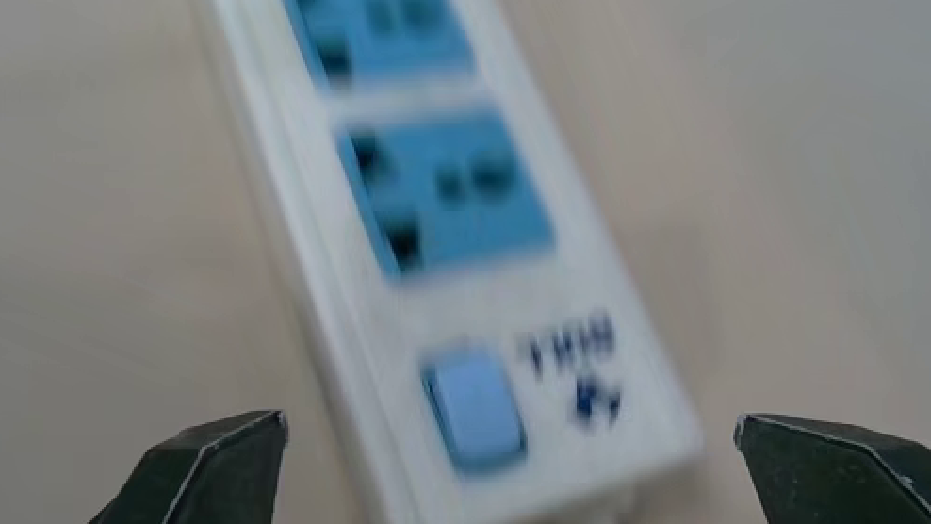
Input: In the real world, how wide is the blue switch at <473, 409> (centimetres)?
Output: 1.5 cm
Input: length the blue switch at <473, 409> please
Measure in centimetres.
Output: 2.5 cm
